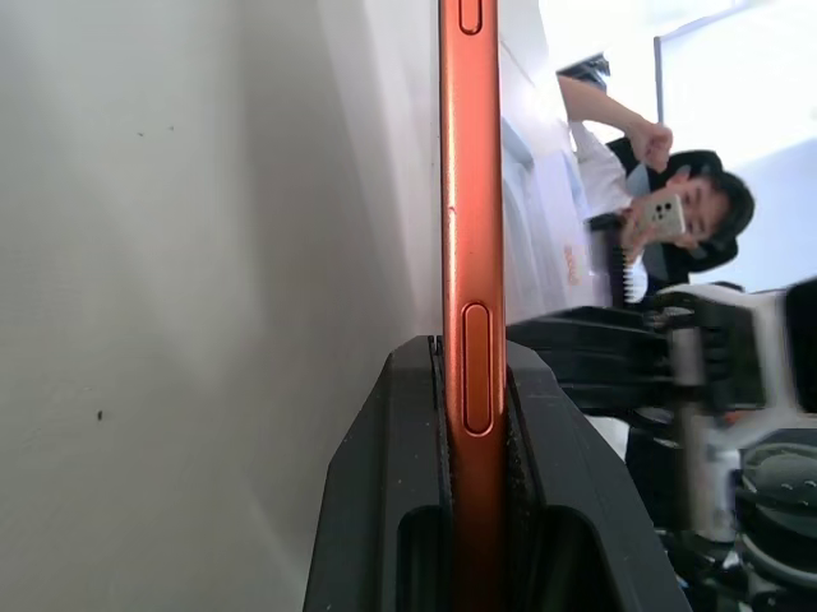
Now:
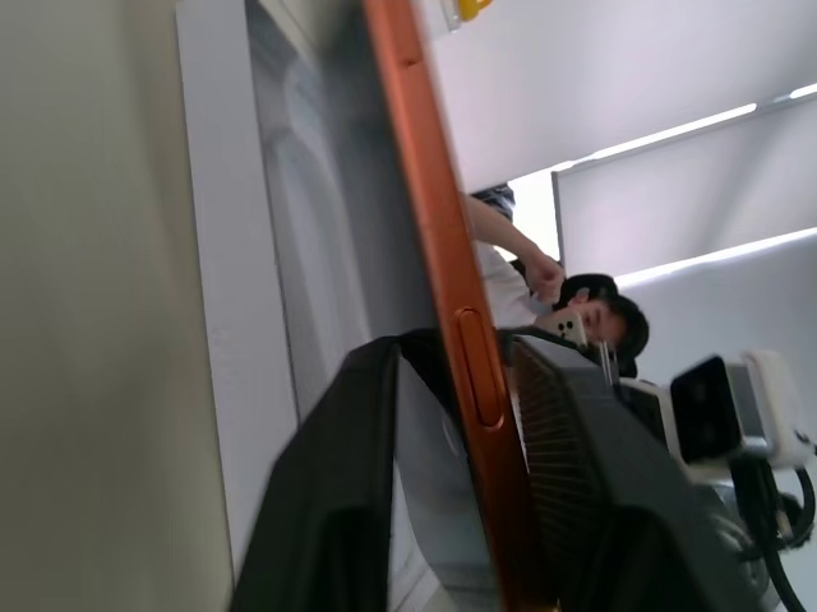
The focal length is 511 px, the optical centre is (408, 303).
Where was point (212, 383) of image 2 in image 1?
hidden
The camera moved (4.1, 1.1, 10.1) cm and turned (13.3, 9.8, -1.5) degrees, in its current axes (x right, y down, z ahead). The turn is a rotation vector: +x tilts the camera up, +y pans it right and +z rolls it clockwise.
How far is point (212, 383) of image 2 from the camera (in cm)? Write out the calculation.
Match in image 1: hidden, so can't triangulate
Estimated depth ≈ 14.2 cm
